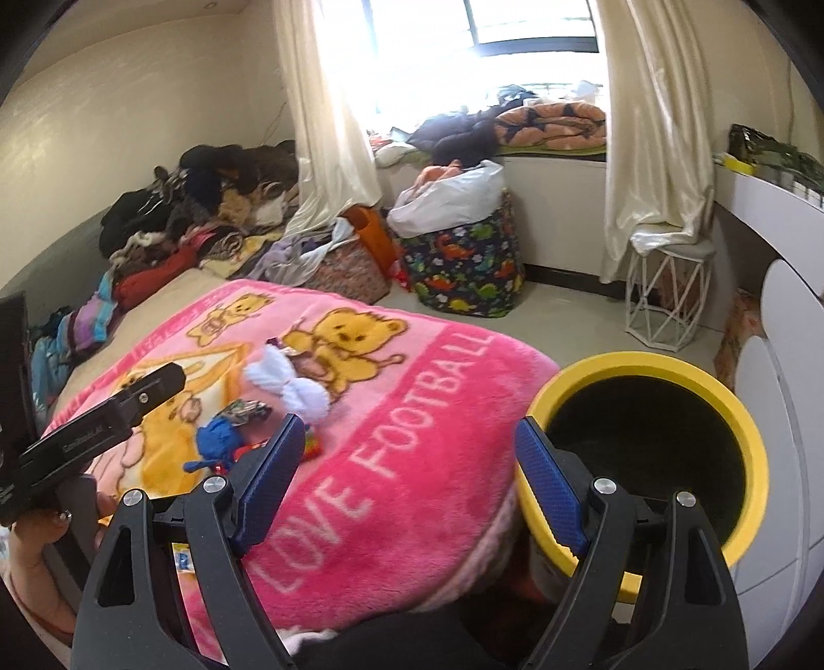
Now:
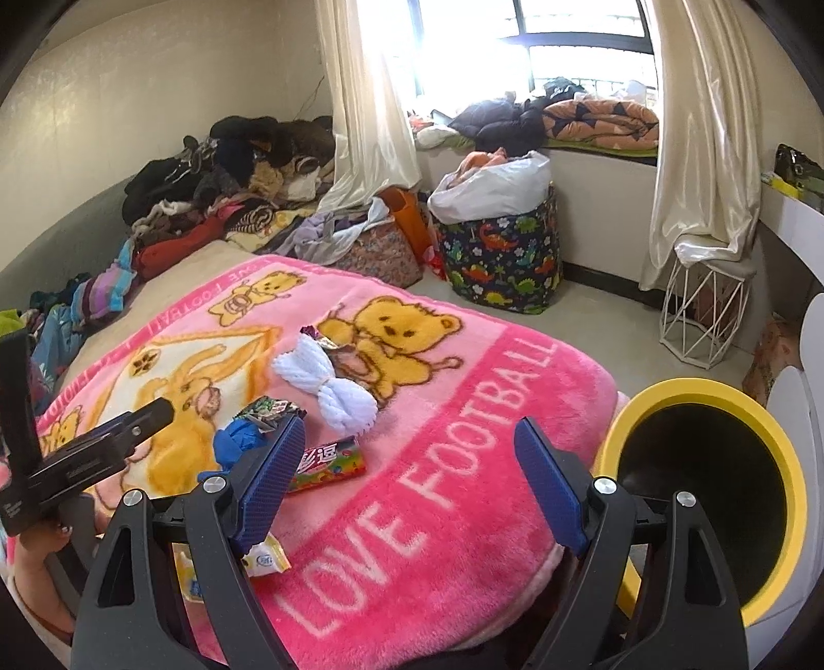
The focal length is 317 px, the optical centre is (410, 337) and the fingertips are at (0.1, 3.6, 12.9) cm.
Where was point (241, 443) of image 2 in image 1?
[219, 436]
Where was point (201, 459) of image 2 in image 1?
[186, 455]
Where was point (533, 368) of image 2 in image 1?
[468, 357]
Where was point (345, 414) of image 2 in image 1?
[303, 405]
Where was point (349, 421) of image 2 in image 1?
[305, 411]
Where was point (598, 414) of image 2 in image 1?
[534, 393]
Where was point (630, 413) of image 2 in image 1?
[556, 385]
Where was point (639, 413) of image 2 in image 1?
[567, 385]
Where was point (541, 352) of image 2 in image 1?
[476, 344]
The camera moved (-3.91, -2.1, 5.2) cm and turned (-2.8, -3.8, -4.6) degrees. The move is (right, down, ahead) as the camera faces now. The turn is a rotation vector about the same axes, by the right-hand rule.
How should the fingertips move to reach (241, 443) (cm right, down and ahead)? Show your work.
Same point in image 1: (219, 436)
Lens distortion: large, but it has little effect on this depth
Without the rotation = (219, 436) rotated by (2.8, 3.8, 4.6) degrees = (242, 402)
Parallax in y = 402 - 443 = -41 px
Pixels from centre = 402 - 337 = 65 px
Depth = (focal length * move down - pixels from centre * move ahead) / parallax = (317 * (-2.1) - 65 * 5.2) / (-41) = (-665.7 - 338) / (-41) = -1003.7 / (-41) = 24.5 cm
Right of the camera: about -15.3 cm
Down from the camera: about 9.5 cm
From the fingertips = (right, down, depth) - fingertips = (-15.3, 9.5, 24.5) - (0.1, 3.6, 12.9) = (-15.4, 5.9, 11.6) cm
If I closed now, would that point be between the fingertips? no
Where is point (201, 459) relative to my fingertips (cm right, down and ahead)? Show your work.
Same point in image 1: (186, 455)
Lens distortion: large, but it has little effect on this depth
Without the rotation = (186, 455) rotated by (2.8, 3.8, 4.6) degrees = (212, 417)
Parallax in y = 417 - 459 = -42 px
Pixels from centre = 417 - 337 = 80 px
Depth = (focal length * move down - pixels from centre * move ahead) / parallax = (317 * (-2.1) - 80 * 5.2) / (-42) = (-665.7 - 416) / (-42) = -1081.7 / (-42) = 25.8 cm
Right of the camera: about -21.8 cm
Down from the camera: about 12.7 cm
From the fingertips = (right, down, depth) - fingertips = (-21.8, 12.7, 25.8) - (0.1, 3.6, 12.9) = (-21.9, 9.1, 12.9) cm
If I closed now, would that point be between the fingertips? no
